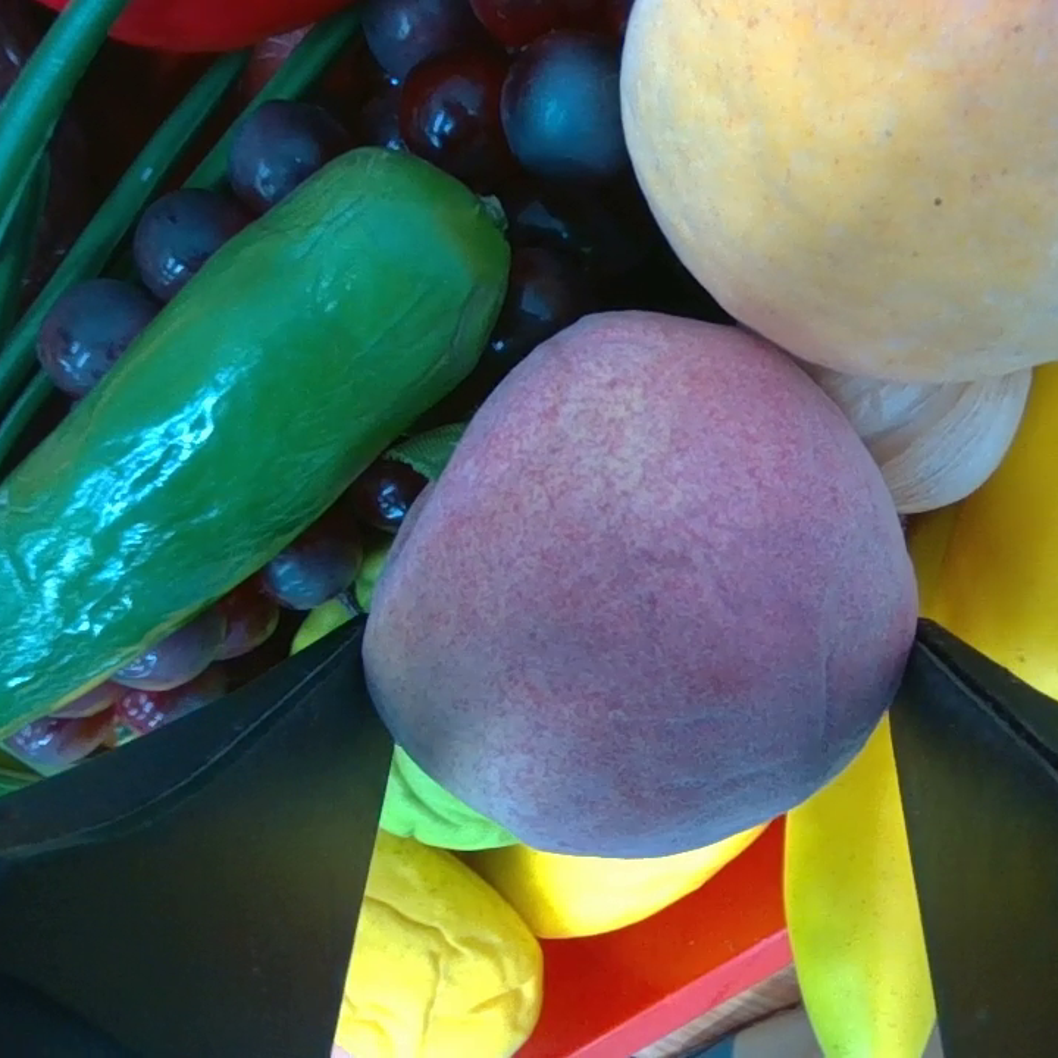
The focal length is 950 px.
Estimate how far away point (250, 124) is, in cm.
14.4
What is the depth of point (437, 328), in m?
0.11
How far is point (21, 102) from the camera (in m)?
0.12
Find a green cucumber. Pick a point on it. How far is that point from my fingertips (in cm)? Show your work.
Where the fingertips would meet: at (632, 635), depth: about 14.9 cm
Green cucumber: at (325, 328), depth: about 11.0 cm
Ahead = object depth - fingertip depth = 11.0 - 14.9 = -3.9 cm
Right of the fingertips: about -3.6 cm
Down from the fingertips: about -4.0 cm
Straight-line distance = sqrt(ahead^2 + right^2 + down^2) = sqrt((-3.9)^2 + (-3.6)^2 + (-4.0)^2) = 6.6 cm
